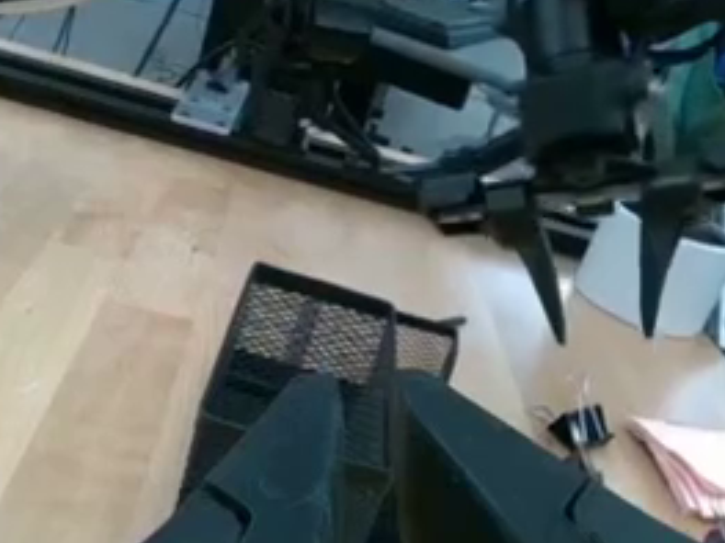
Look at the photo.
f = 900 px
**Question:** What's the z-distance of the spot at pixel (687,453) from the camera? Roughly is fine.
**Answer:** 491 mm

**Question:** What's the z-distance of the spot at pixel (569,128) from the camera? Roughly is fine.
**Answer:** 450 mm

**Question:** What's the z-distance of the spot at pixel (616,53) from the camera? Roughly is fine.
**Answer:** 478 mm

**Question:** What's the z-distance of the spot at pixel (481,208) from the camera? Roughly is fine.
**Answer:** 498 mm

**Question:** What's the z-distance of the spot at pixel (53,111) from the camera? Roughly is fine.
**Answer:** 714 mm

